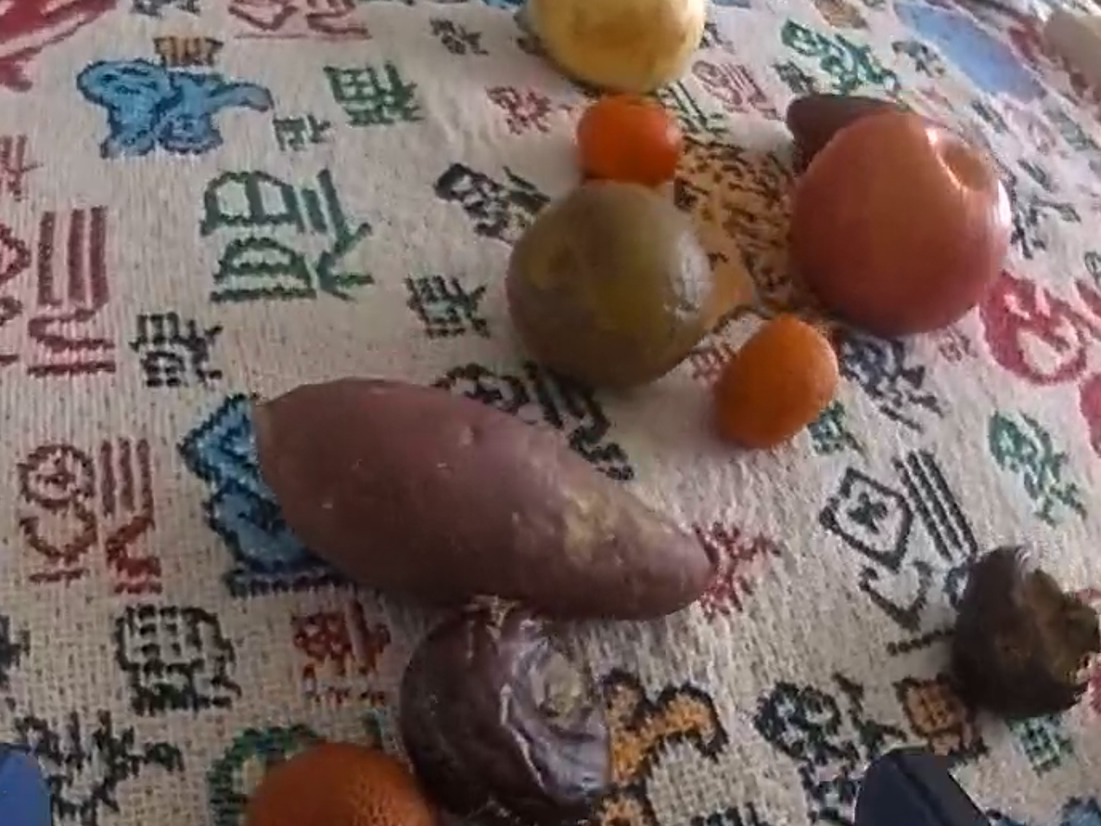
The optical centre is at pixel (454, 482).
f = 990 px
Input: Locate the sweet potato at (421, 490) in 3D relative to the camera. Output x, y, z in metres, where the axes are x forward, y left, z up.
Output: (0.171, 0.004, -0.004)
